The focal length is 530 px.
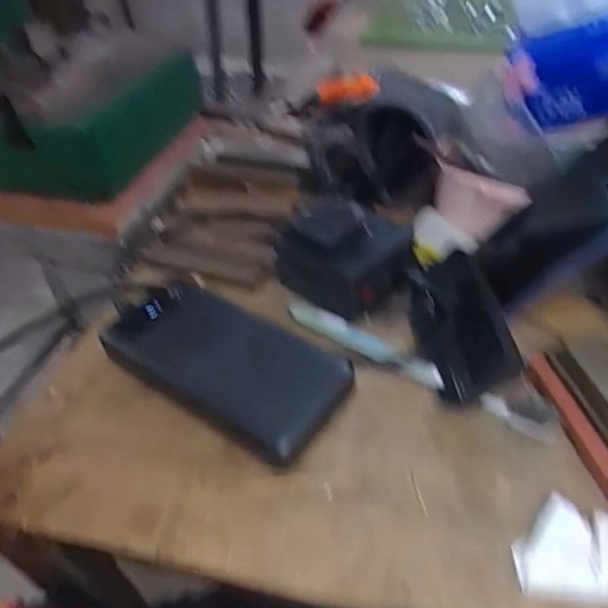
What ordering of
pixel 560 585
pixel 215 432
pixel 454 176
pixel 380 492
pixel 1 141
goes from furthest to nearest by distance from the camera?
pixel 1 141, pixel 454 176, pixel 215 432, pixel 380 492, pixel 560 585

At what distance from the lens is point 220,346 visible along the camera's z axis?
1.088ft

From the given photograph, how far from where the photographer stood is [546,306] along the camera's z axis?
1.144ft

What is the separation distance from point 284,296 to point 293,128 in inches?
8.67

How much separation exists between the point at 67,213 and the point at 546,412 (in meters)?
0.50

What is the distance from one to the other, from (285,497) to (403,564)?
7.0 centimetres

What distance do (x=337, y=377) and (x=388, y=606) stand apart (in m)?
0.12

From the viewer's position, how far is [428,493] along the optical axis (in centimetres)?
27.4

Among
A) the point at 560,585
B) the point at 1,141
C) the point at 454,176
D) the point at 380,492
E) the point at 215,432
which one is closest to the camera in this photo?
the point at 560,585

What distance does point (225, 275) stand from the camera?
41.1 cm

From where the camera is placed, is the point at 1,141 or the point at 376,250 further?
the point at 1,141

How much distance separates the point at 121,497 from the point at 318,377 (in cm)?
12.3

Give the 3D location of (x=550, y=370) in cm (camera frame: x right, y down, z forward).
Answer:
(14.8, 4.0, 30.6)

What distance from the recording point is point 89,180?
1.847 ft

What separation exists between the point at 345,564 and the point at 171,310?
19.3 cm

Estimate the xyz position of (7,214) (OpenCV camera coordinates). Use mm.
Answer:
(-316, -95, 598)

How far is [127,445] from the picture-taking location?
0.32 metres

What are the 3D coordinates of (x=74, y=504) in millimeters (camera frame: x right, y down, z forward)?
(-121, 107, 287)

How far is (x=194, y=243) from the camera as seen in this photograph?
1.398ft

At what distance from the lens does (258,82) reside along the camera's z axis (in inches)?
95.11

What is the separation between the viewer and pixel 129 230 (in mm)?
553

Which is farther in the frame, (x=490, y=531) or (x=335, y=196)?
(x=335, y=196)

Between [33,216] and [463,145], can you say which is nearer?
[463,145]
